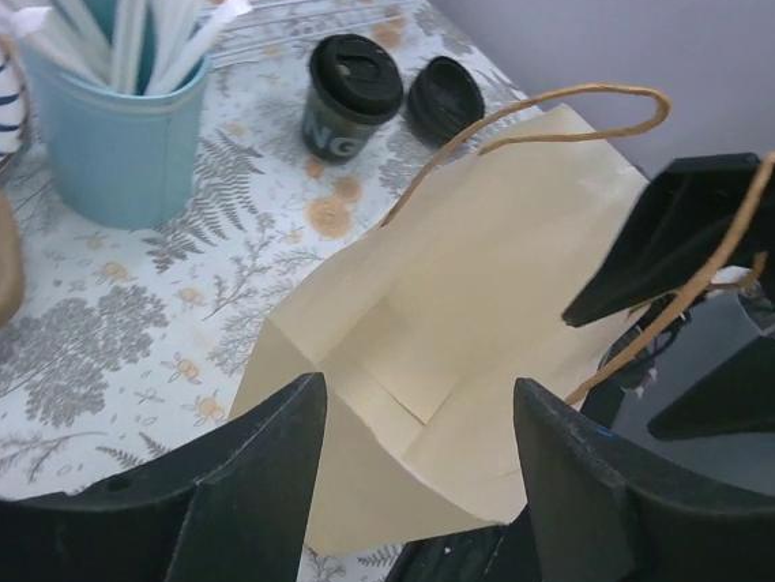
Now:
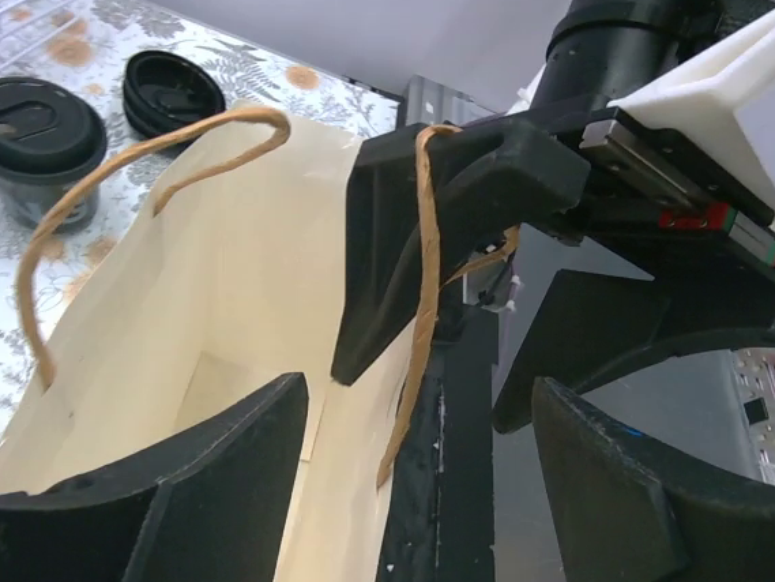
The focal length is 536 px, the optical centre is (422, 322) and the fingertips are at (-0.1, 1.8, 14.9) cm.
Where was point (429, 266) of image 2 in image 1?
[718, 254]
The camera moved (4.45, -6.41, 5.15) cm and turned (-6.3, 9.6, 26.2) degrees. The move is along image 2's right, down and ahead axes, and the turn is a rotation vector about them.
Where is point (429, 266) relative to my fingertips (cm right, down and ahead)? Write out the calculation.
In image 1: (718, 254)
Lens distortion: small
Corrected for the turn = (718, 254) rotated by (6.3, -9.6, -26.2) degrees = (550, 101)
Parallax in y = 101 − 266 = -165 px
Pixels from centre = 101 − 322 = -221 px
Depth = (focal length × move down − pixels from centre × move ahead) ÷ parallax = (536 × (-6.41) − (-221) × 5.15) ÷ (-165) = (-3435.76 − (-1138.15)) ÷ (-165) = -2297.61 ÷ (-165) = 13.9 cm
Right of the camera = (x − centre x) × depth ÷ focal length = (429 − 422) × 13.9 ÷ 536 = 0.2 cm
Down from the camera = (y − centre y) × depth ÷ focal length = (266 − 322) × 13.9 ÷ 536 = -1.5 cm
From the fingertips = (right, down, depth) − fingertips = (0.2, -1.5, 13.9) − (-0.1, 1.8, 14.9) = (0.3, -3.3, -1.0) cm
Is that point where the fingertips would close? no
